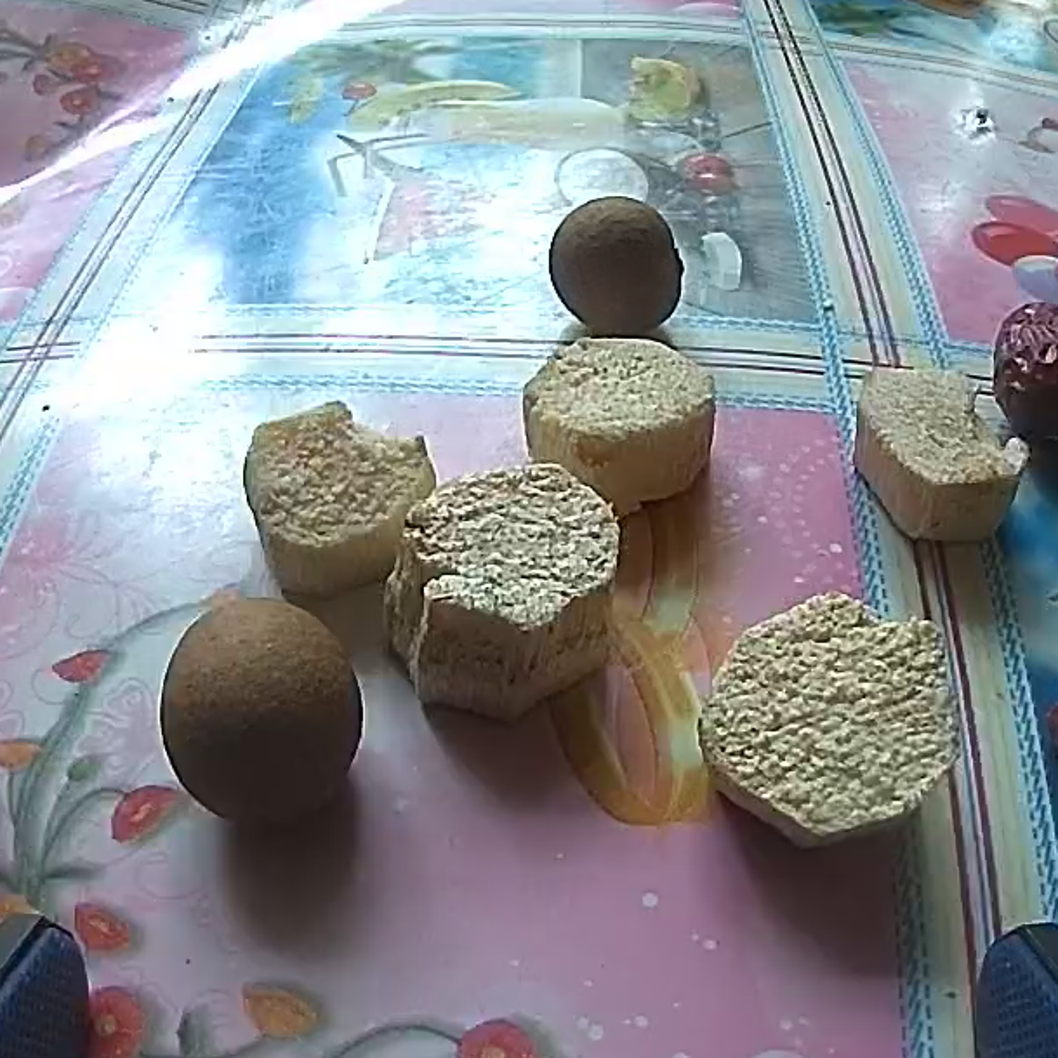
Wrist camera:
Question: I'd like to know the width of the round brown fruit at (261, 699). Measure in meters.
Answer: 0.023 m.

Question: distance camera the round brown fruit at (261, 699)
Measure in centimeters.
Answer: 11.3 cm.

